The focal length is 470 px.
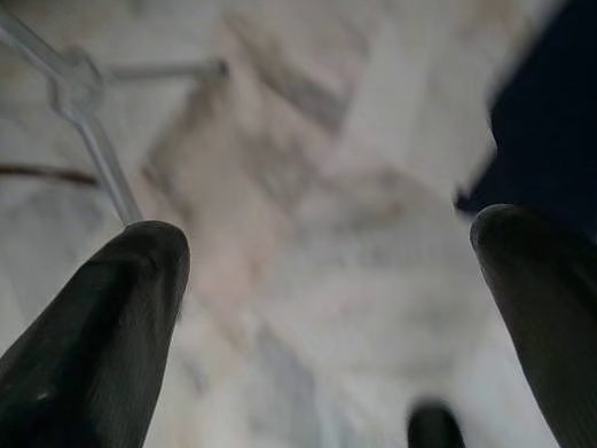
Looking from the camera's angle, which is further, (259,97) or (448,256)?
(259,97)

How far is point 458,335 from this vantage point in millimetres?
625

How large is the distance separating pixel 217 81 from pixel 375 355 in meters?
0.548

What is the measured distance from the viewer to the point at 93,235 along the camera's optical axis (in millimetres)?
814

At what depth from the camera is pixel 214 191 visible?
79.0 cm

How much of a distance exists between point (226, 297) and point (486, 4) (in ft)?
2.179

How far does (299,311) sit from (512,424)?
1.033ft

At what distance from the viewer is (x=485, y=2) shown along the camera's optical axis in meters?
0.782

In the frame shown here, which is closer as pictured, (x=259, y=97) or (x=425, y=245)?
(x=425, y=245)

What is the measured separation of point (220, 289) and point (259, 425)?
20.8 cm

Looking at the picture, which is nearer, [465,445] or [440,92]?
[465,445]

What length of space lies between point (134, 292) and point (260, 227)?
0.681 metres

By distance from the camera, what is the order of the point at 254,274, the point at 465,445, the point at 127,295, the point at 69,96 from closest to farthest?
the point at 127,295, the point at 69,96, the point at 465,445, the point at 254,274

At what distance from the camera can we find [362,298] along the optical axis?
0.670 meters

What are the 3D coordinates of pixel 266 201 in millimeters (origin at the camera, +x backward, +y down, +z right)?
(-762, -38, -52)

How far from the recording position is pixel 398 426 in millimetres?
614

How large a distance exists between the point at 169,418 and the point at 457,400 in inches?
16.31

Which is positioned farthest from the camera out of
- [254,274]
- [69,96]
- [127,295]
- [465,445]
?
[254,274]

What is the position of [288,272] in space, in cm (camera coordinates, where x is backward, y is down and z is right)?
(-71.3, 7.4, -1.6)

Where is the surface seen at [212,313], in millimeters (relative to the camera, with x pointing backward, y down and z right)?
(-726, 139, -133)

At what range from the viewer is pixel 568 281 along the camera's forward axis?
7.0cm

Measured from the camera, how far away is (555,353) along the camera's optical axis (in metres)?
0.075

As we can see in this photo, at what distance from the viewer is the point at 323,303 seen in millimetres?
683
